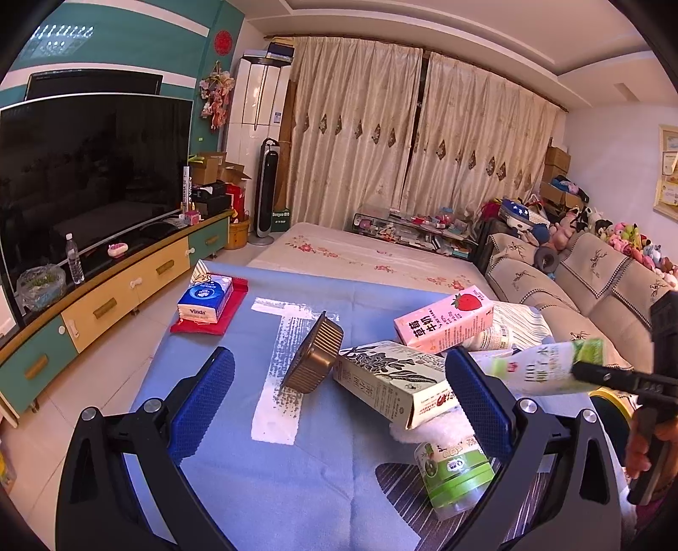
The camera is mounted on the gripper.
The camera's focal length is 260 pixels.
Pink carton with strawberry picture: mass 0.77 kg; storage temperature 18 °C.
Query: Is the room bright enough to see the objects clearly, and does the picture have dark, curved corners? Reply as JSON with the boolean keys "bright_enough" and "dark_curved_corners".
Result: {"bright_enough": true, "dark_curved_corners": true}
Query: Tell me whether the brown tray at column 315, row 360 is closer to the camera than the green cup at column 456, row 479.
Result: No
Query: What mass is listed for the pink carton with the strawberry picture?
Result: The listed mass of the pink carton is 0.77 kg.
Query: Which has the larger depth value, the blue cloth at column 296, row 474 or the pink carton at column 445, row 324?
Result: The pink carton
Query: Find the real distance, not the image one, between the blue cloth at column 296, row 474 and the beige carton at column 393, row 381. A rough figure will do.
Result: 11 centimetres
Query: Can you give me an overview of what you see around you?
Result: You are in a living room, facing a table spread with a blue cloth that holds boxes, packets and a brown ribbed container. Behind it are a second table with a flowery cover and long, pale curtains. A television stands on a cabinet to the left, and a light sofa with plush toys along its back is on the right.
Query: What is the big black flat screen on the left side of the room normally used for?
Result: It is a television, normally used for watching programmes and videos.
